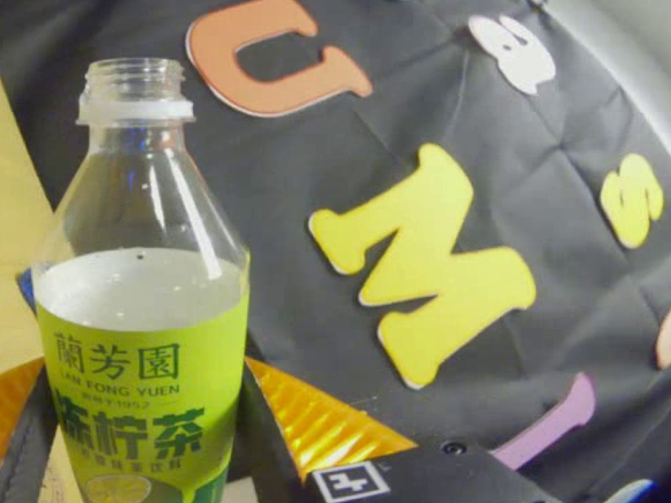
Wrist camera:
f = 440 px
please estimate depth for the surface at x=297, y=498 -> The z-distance from the camera to the surface at x=297, y=498 is 8.0 centimeters.
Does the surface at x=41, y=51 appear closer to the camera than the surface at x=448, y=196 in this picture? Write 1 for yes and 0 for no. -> 1
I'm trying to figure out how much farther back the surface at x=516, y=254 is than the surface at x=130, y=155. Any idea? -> Along the optical axis, the surface at x=516, y=254 is offset behind the surface at x=130, y=155 by 67.0 centimeters.
